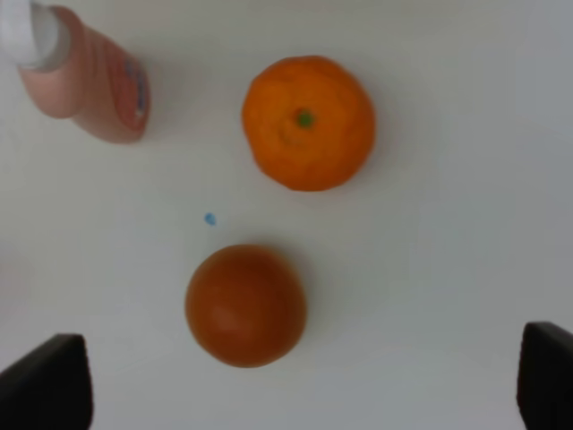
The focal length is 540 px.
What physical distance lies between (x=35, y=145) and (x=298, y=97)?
0.176 metres

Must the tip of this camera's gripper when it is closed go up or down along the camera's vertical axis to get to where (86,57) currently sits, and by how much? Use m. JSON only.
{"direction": "up", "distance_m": 0.106}

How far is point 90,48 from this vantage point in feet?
0.860

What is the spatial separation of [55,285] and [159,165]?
0.098 meters

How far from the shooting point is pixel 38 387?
0.099m

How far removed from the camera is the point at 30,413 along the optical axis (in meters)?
0.096

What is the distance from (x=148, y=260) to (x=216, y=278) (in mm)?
71

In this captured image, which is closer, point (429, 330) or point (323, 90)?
point (323, 90)

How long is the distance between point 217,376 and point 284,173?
13.1 centimetres

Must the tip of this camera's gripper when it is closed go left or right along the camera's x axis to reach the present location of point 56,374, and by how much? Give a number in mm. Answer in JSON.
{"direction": "left", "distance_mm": 49}

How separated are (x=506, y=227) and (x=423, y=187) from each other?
53 millimetres

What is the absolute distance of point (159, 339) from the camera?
12.94 inches

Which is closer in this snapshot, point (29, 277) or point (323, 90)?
point (323, 90)

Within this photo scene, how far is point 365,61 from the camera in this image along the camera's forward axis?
33.0 centimetres

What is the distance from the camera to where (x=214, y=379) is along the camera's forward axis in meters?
0.325

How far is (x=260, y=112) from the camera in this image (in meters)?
0.281

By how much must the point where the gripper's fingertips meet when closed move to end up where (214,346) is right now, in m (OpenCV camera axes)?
(-0.041, 0.035, 0.159)

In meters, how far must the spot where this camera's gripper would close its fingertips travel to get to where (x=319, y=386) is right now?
0.212

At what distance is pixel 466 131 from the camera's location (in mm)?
323

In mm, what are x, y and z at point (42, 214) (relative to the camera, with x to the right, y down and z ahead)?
(-151, -3, 339)

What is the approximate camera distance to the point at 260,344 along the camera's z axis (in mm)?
277

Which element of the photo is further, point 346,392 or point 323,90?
point 346,392

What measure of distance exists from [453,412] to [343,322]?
0.262 ft

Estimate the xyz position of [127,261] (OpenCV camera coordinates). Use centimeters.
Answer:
(-9.7, 2.6, 33.3)

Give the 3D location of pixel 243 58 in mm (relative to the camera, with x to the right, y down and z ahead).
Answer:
(-26, -99, 336)
